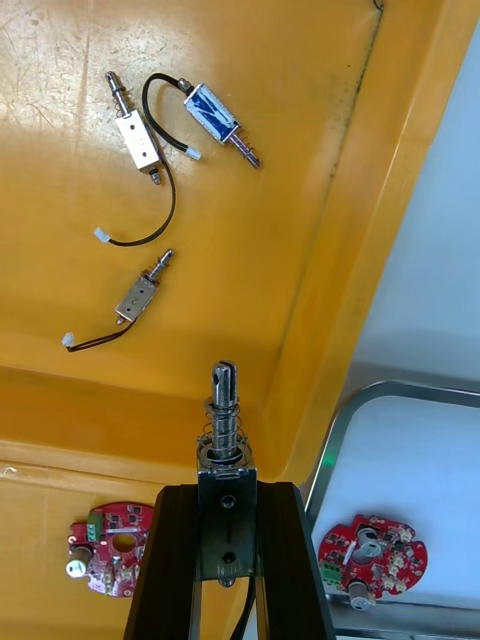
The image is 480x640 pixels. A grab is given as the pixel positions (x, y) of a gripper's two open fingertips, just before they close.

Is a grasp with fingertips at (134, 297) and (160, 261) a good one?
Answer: No

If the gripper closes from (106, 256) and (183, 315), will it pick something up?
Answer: Yes

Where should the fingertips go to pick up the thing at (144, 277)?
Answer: [[126, 264], [172, 299]]

